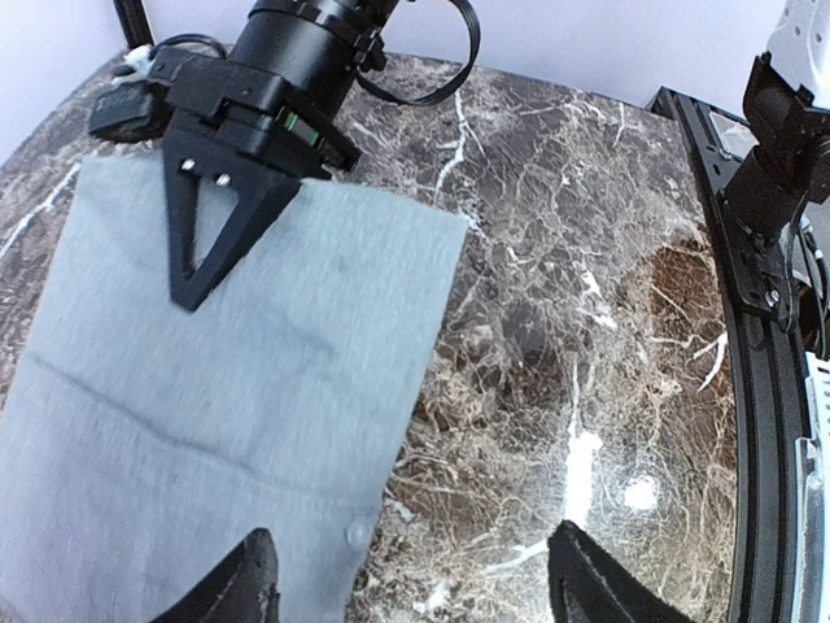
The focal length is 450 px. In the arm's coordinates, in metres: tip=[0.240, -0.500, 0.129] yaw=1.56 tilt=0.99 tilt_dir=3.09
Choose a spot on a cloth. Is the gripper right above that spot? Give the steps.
Cloth: pixel (165, 431)
Going straight down, the gripper lands at: (401, 558)
Gap right in the image: about -0.115 m
Gap up in the image: about 0.051 m
Image right, in the arm's axes = (cos(yaw), sin(yaw)) = (cos(1.56), sin(1.56)) = (0.011, 1.000)
Image up, in the arm's axes = (-sin(yaw), cos(yaw)) = (-1.000, 0.011)
Move = gap right * image right + gap up * image up = -0.115 * (0.011, 1.000) + 0.051 * (-1.000, 0.011) = (-0.052, -0.114) m
Goal = tip + move = (0.240, -0.500) + (-0.052, -0.114) = (0.188, -0.614) m
Length of the move = sqrt((-0.052)^2 + (-0.114)^2) = 0.125 m
Lined up (within 0.02 m)? 0.125 >= 0.02, so no
